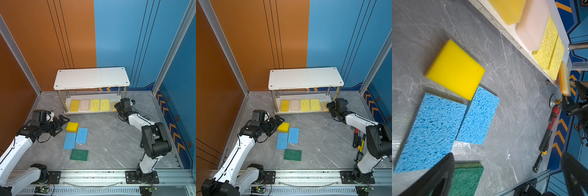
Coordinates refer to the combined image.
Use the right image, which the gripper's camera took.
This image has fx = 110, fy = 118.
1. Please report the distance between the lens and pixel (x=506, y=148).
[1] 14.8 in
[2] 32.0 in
1
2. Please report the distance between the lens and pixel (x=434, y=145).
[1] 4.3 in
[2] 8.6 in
2
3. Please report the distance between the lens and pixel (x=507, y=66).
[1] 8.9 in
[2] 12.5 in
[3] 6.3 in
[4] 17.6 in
2
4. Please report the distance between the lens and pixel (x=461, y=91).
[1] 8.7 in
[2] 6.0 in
1
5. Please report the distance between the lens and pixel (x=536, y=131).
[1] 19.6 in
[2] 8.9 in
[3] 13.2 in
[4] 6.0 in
1
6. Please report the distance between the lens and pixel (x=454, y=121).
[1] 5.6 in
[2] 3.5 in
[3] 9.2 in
3
